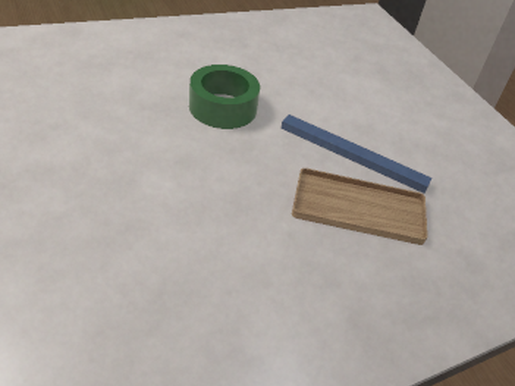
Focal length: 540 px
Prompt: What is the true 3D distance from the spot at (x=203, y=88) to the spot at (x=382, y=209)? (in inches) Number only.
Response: 13.0

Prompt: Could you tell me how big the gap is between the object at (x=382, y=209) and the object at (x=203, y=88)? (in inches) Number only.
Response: 5.3

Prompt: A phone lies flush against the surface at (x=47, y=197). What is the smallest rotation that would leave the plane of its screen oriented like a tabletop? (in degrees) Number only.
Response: 0

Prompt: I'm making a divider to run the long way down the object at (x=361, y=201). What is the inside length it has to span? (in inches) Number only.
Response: 7.2

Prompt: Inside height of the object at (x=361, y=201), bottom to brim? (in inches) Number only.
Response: 0.4

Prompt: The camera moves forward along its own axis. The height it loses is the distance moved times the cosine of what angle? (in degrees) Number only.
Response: 45

